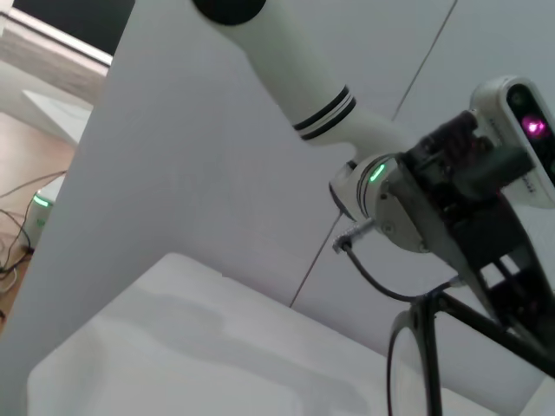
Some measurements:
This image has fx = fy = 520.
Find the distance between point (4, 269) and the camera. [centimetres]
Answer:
218.9 centimetres
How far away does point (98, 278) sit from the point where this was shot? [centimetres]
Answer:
81.0 centimetres
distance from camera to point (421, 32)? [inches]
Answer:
27.8 inches
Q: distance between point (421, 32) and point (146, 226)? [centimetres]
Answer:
47.5 centimetres
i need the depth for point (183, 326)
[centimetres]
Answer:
58.0 centimetres
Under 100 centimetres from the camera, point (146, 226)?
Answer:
yes
